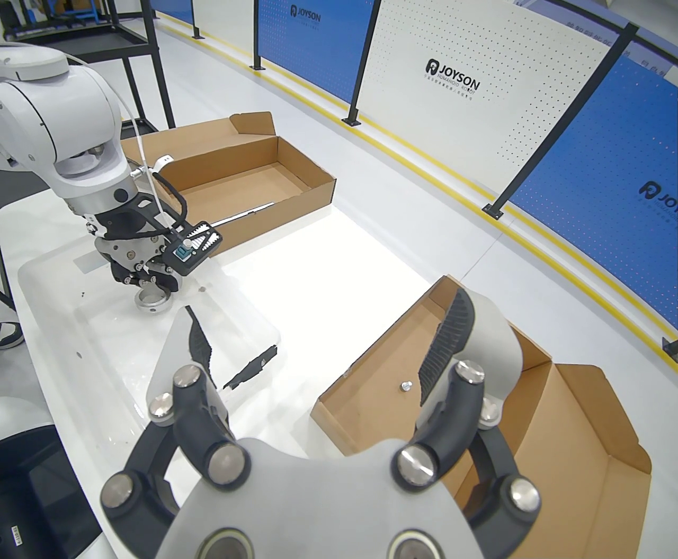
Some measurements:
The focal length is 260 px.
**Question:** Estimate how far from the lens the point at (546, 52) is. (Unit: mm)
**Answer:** Approximately 1074 mm.

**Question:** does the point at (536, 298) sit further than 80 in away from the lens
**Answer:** no

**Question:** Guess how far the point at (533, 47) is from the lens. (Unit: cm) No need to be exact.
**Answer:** It's about 109 cm away.

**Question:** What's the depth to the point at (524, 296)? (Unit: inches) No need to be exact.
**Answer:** Close to 51 in.

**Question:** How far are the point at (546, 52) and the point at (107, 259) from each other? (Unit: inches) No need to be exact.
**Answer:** Straight line: 73 in.

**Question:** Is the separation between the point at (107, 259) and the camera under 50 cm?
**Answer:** yes

